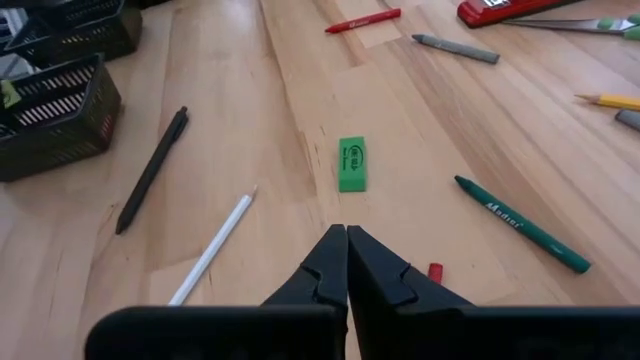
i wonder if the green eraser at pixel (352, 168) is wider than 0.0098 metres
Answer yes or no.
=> Yes
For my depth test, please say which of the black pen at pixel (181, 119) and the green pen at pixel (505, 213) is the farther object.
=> The black pen
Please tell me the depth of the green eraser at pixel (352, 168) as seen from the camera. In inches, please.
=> Around 9.7 inches
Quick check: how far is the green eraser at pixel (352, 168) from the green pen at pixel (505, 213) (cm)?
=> Around 10.5 centimetres
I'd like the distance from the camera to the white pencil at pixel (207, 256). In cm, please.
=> Around 22.8 centimetres
